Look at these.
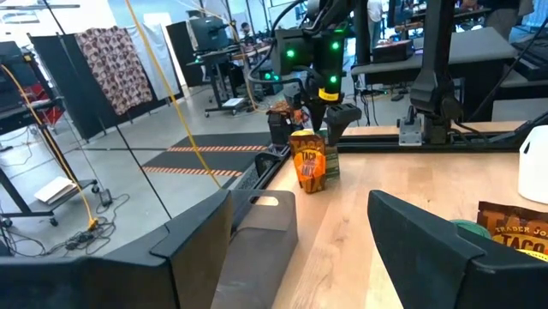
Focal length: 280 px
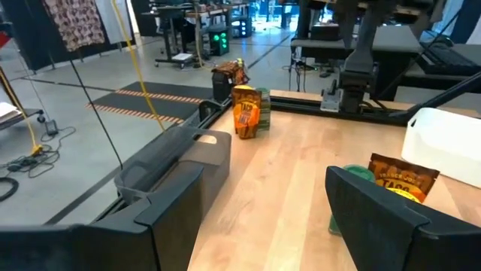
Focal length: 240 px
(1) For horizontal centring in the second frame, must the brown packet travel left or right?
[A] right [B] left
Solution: B
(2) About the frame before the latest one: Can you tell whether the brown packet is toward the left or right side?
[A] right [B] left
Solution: A
